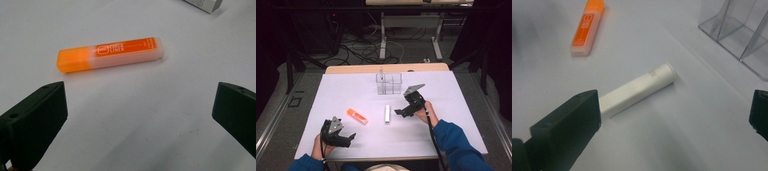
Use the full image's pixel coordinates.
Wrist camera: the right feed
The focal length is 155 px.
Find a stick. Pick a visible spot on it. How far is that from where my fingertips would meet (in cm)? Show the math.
Where the fingertips would meet: at (673, 94), depth ~ 11.2 cm
Stick: at (638, 88), depth ~ 16.6 cm
Ahead = object depth - fingertip depth = 16.6 - 11.2 = 5.4 cm
Right of the fingertips ~ -3.3 cm
Down from the fingertips ~ -0.3 cm
Total distance = sqrt(ahead**2 + right**2 + down**2) = sqrt(5.4**2 + (-3.3)**2 + (-0.3)**2) = 6.3 cm
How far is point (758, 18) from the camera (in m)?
0.167
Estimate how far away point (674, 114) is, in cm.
17.2
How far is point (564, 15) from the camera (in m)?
0.273
